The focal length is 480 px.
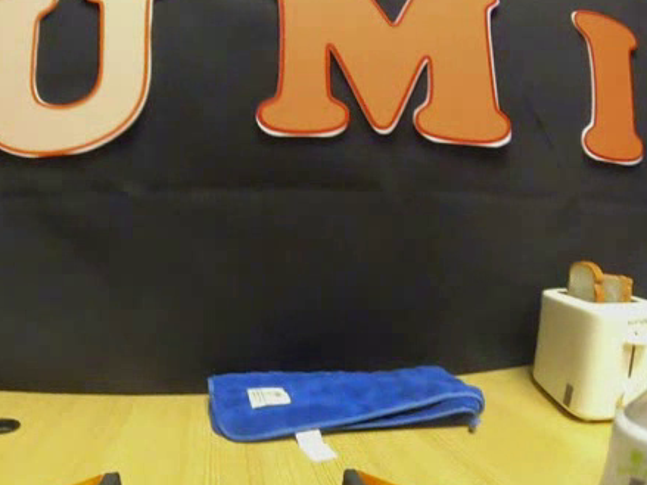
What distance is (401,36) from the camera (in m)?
0.619

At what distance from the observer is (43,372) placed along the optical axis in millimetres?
577

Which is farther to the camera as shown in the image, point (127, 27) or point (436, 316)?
point (436, 316)

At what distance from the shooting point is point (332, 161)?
2.071ft

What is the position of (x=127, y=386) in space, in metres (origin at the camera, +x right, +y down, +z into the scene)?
(-0.282, 0.240, 0.615)

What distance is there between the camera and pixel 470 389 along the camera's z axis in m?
0.561

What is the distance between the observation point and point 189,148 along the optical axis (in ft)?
1.922

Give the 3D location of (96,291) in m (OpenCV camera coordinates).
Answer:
(-0.305, 0.072, 0.581)

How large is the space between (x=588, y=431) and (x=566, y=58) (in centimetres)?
62.2

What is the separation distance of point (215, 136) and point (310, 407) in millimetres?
416

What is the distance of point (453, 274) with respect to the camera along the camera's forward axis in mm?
677

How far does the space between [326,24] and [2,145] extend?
1.590ft

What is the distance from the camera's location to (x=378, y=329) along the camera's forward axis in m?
0.682

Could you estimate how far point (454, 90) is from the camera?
635 millimetres

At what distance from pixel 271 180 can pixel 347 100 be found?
0.165m

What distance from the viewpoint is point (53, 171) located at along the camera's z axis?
1.779 ft

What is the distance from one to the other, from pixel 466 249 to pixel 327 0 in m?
0.447

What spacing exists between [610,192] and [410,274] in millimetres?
406

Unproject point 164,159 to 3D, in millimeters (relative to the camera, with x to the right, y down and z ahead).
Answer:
(-202, -125, 580)
